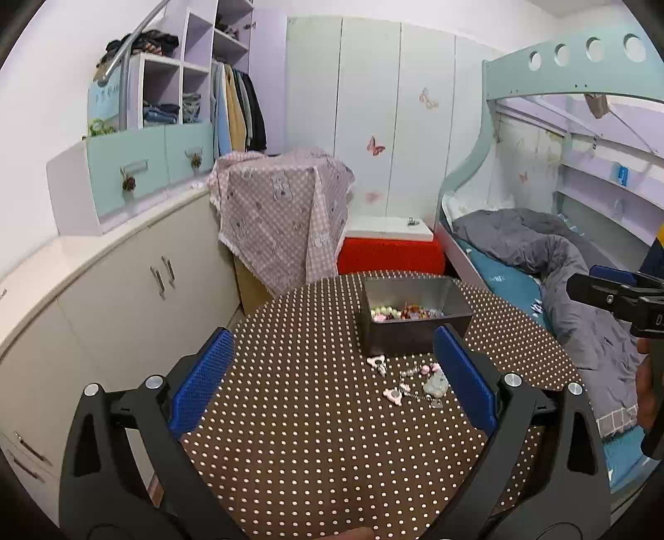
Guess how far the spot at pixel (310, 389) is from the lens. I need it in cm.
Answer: 27.1 cm
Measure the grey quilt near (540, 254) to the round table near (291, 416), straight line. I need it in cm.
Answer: 126.3 cm
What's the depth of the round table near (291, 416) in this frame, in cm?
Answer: 23.8 cm
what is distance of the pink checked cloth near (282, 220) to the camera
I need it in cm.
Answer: 107.0 cm
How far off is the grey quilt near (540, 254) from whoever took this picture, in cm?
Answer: 93.5 cm
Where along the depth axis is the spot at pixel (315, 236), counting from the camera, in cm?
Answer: 103.1 cm
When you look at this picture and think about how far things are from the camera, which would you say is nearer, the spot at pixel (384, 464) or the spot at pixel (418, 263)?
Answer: The spot at pixel (384, 464)
